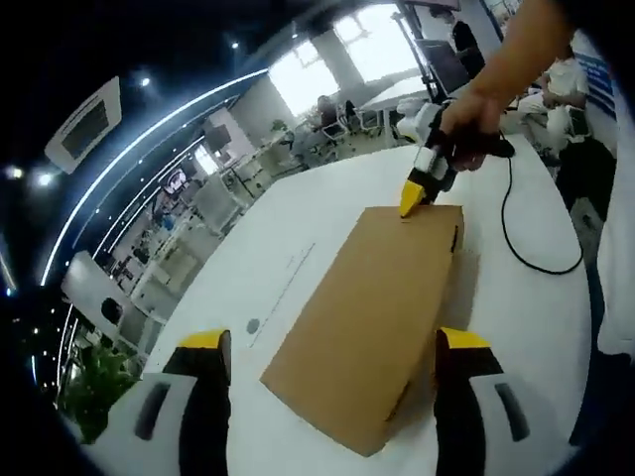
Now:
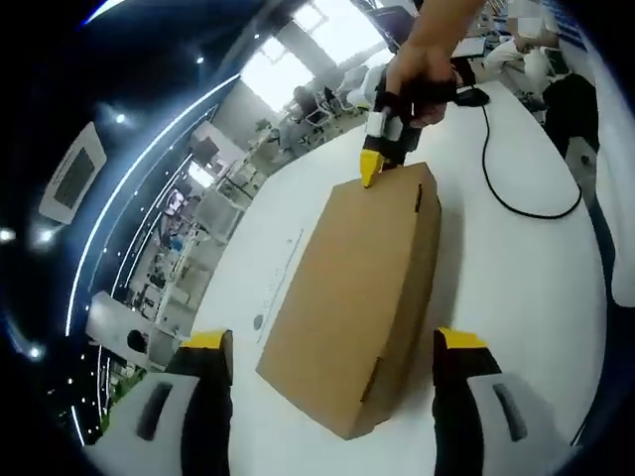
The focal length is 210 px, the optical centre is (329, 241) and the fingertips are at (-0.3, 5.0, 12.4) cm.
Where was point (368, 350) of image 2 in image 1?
[395, 377]
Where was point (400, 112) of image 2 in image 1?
[445, 152]
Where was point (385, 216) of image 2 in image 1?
[421, 250]
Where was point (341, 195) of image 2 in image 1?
[374, 219]
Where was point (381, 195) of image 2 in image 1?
[417, 228]
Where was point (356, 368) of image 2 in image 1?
[381, 391]
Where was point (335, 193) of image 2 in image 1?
[368, 216]
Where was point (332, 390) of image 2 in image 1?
[355, 409]
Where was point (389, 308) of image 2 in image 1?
[420, 338]
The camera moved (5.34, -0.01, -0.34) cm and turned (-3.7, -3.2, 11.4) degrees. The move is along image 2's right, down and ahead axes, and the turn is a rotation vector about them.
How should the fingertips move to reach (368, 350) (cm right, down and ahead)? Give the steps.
Match in image 1: (395, 377)
Lens distortion: too large to triangulate
Depth by eye: about 15.1 cm
Right of the camera: about 3.1 cm
Down from the camera: about 8.8 cm
Offset = (right, down, depth) - fingertips = (3.1, 8.8, 15.1) - (-0.3, 5.0, 12.4) = (3.4, 3.8, 2.7) cm
Between the fingers? no
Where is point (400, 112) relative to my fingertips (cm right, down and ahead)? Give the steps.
Match in image 1: (445, 152)
Lens distortion: too large to triangulate
Depth by eye: about 21.7 cm
Right of the camera: about 8.9 cm
Down from the camera: about -16.3 cm
Offset = (right, down, depth) - fingertips = (8.9, -16.3, 21.7) - (-0.3, 5.0, 12.4) = (9.2, -21.3, 9.3) cm
Between the fingers? no
